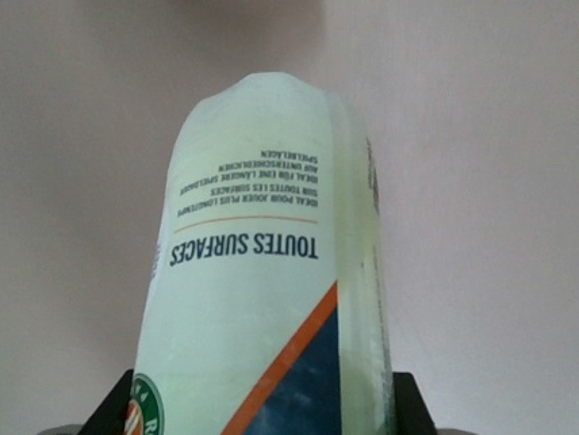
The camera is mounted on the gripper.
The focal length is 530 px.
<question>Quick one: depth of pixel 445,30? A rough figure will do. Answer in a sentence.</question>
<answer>The estimated depth of pixel 445,30 from the camera is 0.25 m.</answer>
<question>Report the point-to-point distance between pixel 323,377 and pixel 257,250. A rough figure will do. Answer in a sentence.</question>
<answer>The real-world distance between pixel 323,377 and pixel 257,250 is approximately 0.03 m.</answer>
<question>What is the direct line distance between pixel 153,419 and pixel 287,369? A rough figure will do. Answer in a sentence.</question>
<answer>Between pixel 153,419 and pixel 287,369, the distance is 0.03 m.</answer>
